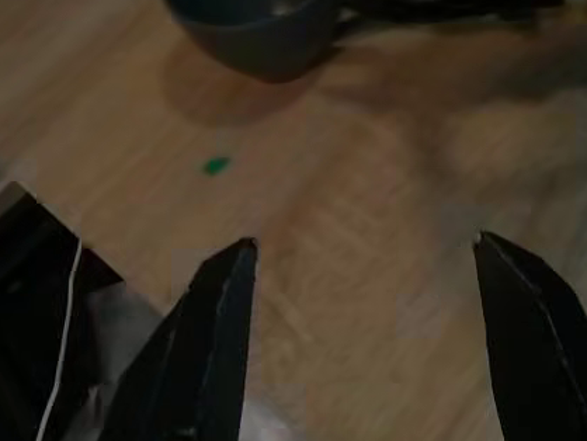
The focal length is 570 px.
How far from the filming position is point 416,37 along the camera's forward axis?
0.314 metres

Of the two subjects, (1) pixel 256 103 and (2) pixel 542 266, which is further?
(1) pixel 256 103

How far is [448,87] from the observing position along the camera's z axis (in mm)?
292

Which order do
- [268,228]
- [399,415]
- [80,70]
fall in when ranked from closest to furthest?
[399,415] → [268,228] → [80,70]

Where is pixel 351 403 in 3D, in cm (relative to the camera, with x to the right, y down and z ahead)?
(2.3, 7.1, 22.8)

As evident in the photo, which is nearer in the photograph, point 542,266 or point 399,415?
point 542,266

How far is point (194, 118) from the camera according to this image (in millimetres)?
325

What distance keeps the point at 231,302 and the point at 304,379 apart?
15.6cm

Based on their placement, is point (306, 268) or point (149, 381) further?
point (306, 268)

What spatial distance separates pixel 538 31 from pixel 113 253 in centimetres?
25.3

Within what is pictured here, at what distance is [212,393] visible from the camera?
3.04 inches

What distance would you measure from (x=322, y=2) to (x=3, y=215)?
0.963m

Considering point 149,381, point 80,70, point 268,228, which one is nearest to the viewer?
point 149,381

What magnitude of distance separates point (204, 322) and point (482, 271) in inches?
2.07

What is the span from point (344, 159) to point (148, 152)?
0.368 feet

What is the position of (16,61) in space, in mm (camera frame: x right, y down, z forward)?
(-188, -108, 385)

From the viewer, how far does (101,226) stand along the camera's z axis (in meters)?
0.303

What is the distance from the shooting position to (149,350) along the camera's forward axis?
80 millimetres

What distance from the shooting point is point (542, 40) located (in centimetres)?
29.5

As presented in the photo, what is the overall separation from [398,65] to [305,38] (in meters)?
0.058

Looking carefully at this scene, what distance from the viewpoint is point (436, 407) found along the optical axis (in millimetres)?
218

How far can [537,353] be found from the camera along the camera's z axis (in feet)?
0.266

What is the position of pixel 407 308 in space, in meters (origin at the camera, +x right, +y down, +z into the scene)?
(0.048, 0.036, 0.239)
